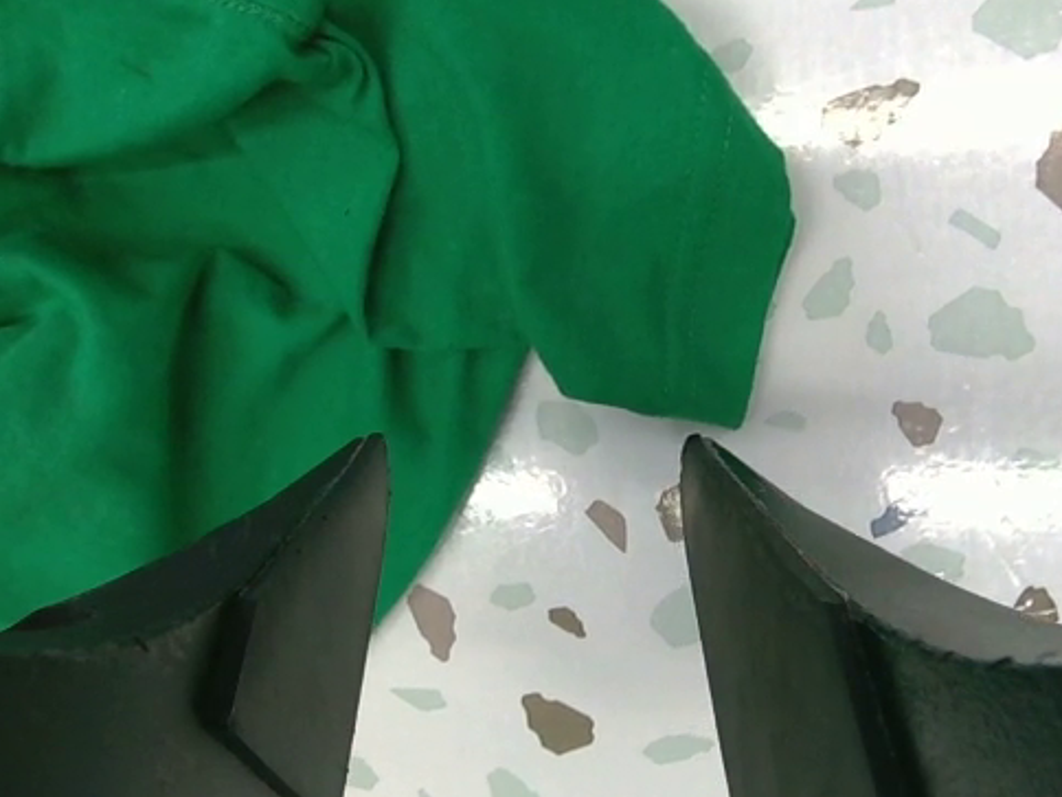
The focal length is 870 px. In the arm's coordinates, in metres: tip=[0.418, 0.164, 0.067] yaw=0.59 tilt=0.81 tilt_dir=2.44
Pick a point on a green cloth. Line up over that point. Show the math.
Green cloth: pixel (242, 128)
Spot straight below the gripper: (599, 409)
Offset right in the image: about -0.078 m
Offset up in the image: about 0.064 m
Image right, in the arm's axes = (cos(yaw), sin(yaw)) = (cos(0.59), sin(0.59)) = (0.831, 0.556)
Image up, in the arm's axes = (-sin(yaw), cos(yaw)) = (-0.556, 0.831)
Move = offset right * image right + offset up * image up = -0.078 * (0.831, 0.556) + 0.064 * (-0.556, 0.831) = (-0.100, 0.010) m
Goal = tip + move = (0.418, 0.164) + (-0.100, 0.010) = (0.318, 0.174) m
Distance to move = sqrt((-0.100)^2 + 0.010^2) = 0.100 m
Lined up already (within 0.02 m)? 0.100 >= 0.02, so no
